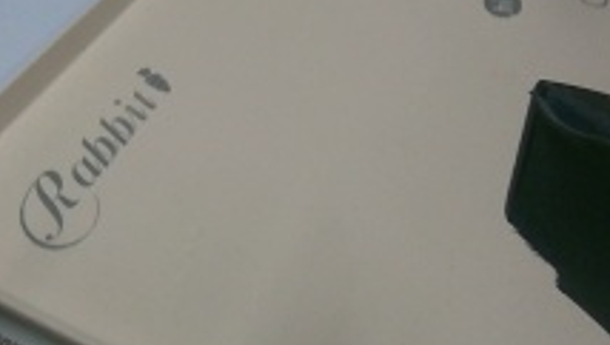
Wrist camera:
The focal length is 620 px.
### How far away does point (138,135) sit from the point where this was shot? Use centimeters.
24.6 cm

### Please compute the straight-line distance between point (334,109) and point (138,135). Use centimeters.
8.5 cm

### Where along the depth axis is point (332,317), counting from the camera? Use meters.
0.205 m

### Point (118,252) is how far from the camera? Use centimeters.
20.7 cm

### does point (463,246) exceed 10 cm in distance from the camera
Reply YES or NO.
YES

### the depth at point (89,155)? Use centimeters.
23.5 cm

